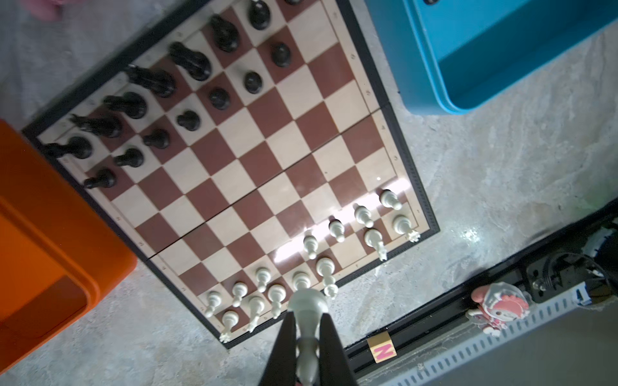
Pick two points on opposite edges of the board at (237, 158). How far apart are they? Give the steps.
Physical size ~ 28.4 cm
Endpoints: (113, 228), (379, 79)
Apparent size = sqrt((379 - 113)**2 + (228 - 79)**2) = 305 px
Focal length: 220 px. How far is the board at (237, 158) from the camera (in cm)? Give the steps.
Distance from the camera = focal length * physical size / apparent size = 220 * 28.4 / 305 = 20.5 cm
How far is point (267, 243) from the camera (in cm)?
23.0
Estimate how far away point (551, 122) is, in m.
0.228
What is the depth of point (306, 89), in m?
0.189
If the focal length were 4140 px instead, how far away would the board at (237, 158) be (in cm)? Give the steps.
Distance from the camera = focal length * physical size / apparent size = 4140 * 28.4 / 305 = 385.5 cm
